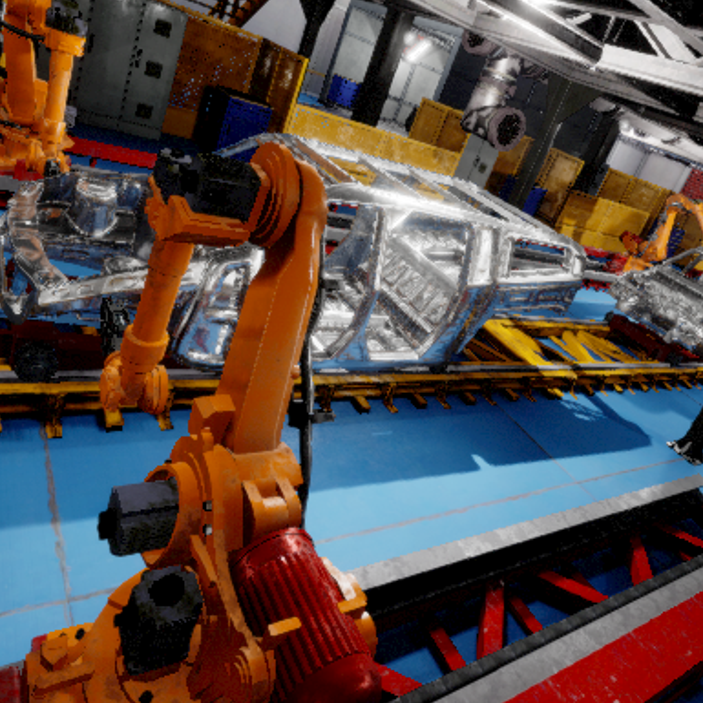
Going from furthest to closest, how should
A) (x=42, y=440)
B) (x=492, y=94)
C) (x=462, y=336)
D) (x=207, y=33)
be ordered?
(x=207, y=33) > (x=492, y=94) > (x=462, y=336) > (x=42, y=440)

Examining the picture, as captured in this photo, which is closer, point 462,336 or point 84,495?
point 84,495

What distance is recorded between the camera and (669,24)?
2.67 metres

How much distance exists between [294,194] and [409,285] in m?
3.81

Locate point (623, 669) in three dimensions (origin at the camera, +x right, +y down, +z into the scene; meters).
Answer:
(1.28, 1.46, 2.82)

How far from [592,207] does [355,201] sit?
13.2m

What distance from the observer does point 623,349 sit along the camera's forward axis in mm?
9021

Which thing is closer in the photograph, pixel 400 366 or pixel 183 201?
pixel 183 201

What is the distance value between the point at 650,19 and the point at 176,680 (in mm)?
3499

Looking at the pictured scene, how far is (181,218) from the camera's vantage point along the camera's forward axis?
212 cm

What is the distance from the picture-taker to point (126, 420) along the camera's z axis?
412 cm

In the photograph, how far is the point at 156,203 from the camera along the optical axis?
235 centimetres

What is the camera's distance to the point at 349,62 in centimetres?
2419

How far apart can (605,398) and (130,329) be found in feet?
19.7

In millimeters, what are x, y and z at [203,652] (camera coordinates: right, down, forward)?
(-430, 886, 1943)

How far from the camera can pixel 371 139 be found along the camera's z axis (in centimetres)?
1079

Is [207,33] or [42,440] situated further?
[207,33]

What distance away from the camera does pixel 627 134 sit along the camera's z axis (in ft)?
96.4

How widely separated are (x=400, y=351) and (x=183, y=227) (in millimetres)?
2986

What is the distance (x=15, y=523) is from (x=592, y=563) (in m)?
3.70

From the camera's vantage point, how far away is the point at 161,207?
2.32m

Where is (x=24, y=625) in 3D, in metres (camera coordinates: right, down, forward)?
(-1.39, 1.15, 2.85)

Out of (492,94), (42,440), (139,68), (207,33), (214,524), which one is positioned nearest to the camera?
(214,524)
